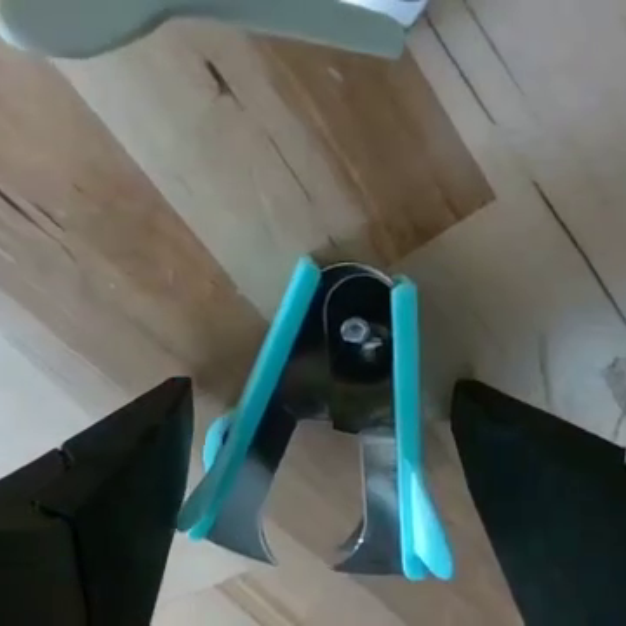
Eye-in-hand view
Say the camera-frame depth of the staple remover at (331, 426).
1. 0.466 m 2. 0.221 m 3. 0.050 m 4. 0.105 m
4
